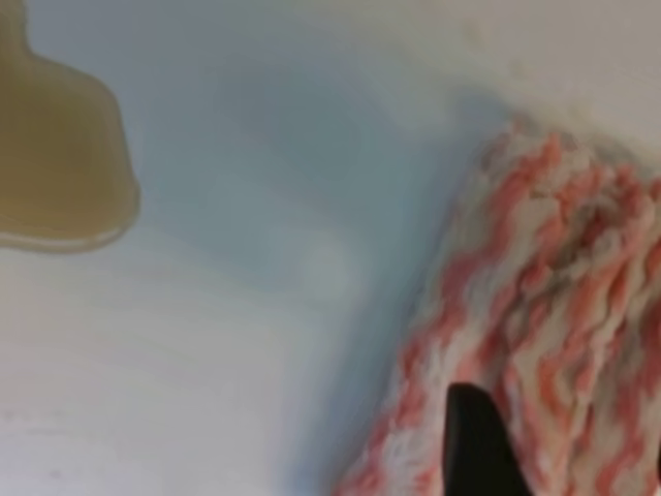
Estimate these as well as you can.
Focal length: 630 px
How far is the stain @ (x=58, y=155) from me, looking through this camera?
Approximately 6.2 inches
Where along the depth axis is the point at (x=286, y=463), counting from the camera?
Approximately 6.9 inches
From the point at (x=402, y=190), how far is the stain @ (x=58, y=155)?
Approximately 3.4 inches
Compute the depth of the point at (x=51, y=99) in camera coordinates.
Approximately 6.1 inches
